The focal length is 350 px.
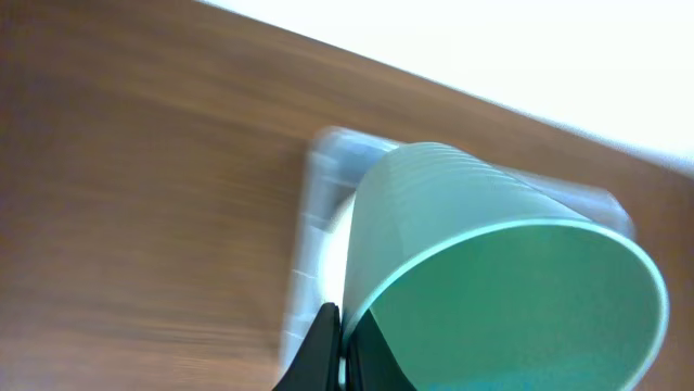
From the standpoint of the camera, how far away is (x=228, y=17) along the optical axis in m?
0.459

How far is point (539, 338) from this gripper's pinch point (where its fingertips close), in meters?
0.078

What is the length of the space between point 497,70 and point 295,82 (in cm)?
27.7

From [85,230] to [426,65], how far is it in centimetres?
47.5

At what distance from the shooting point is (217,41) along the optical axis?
450mm

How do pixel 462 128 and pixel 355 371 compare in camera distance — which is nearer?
pixel 355 371

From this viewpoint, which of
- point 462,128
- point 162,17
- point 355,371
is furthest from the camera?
point 462,128

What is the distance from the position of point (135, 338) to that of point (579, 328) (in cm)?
41.2

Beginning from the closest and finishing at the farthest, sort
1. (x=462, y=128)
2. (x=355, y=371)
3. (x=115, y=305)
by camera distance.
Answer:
(x=355, y=371) → (x=115, y=305) → (x=462, y=128)

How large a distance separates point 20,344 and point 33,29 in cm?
33.6

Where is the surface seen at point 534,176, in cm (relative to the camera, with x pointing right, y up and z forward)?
(30.1, 3.2, 56.8)

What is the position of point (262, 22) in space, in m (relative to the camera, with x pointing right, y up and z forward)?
(-0.116, 0.235, 0.473)

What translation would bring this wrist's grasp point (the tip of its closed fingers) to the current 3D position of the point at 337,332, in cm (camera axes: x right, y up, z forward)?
(-0.1, 0.3, -1.6)

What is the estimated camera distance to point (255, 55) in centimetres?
46.2

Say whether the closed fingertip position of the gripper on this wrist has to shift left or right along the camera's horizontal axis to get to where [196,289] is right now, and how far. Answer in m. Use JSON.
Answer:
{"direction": "left", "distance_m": 0.171}

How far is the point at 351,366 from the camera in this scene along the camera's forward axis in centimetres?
6.9

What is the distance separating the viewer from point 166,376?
375 millimetres

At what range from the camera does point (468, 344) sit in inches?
5.41

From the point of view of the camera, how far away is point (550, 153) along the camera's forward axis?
23.07 inches

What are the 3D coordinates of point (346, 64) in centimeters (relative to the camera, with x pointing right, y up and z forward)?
(-0.3, 18.7, 50.0)

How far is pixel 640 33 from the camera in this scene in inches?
14.76

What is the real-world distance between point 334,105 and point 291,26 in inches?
4.79

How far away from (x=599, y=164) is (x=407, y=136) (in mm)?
375

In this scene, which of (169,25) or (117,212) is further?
(169,25)

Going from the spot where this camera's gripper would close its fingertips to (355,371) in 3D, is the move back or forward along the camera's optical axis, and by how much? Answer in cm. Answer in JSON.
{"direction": "back", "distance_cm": 3.2}

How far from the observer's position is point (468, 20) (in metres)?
0.405

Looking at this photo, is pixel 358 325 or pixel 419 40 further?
pixel 419 40
